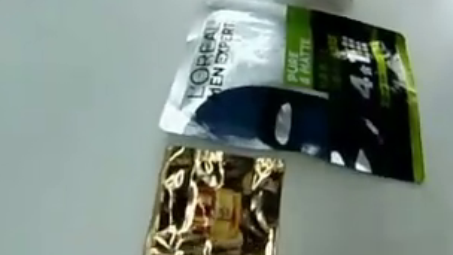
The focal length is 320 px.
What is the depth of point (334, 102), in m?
0.170
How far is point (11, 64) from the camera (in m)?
0.211
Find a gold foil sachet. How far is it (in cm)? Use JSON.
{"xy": [216, 213], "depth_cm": 15.5}
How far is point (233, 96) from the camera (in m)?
0.177
